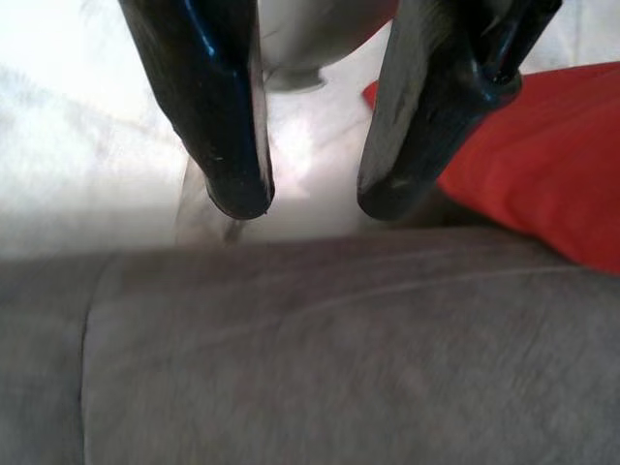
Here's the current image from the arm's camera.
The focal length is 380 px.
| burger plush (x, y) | not in frame |
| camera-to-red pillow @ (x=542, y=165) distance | 28.9 centimeters |
